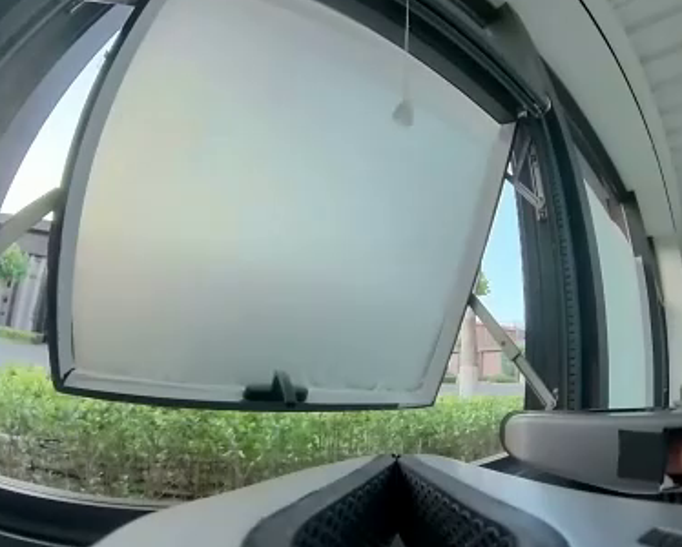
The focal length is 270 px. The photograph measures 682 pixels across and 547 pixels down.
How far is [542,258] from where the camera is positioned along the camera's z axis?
1.541ft

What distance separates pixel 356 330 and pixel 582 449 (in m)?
0.485

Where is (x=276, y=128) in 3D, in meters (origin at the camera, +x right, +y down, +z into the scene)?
(-0.113, -0.245, 0.456)

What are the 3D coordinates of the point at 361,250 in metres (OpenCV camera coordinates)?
(0.040, -0.045, 0.537)

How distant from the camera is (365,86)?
1.637ft

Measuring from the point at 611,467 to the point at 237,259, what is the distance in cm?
49.6

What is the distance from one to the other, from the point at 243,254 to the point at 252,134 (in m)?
0.198

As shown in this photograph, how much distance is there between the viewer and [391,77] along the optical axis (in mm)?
514

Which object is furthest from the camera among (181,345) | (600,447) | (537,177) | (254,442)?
(254,442)

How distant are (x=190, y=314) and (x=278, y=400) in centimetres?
21.9

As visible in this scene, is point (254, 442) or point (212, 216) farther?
point (254, 442)

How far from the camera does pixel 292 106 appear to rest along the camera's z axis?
461 millimetres

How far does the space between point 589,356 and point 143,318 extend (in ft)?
2.479

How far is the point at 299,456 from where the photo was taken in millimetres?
1028

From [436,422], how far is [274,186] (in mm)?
1673

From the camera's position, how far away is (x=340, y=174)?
19.91 inches

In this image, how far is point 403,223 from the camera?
1.847 ft

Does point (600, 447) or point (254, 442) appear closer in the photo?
point (600, 447)

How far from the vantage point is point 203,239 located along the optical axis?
43.6 cm

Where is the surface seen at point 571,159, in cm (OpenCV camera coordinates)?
(49.3, -27.9, 47.5)

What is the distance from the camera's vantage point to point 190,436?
3.025ft

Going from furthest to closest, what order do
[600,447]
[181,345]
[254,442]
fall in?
[254,442], [181,345], [600,447]

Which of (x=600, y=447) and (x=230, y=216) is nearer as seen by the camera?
(x=600, y=447)
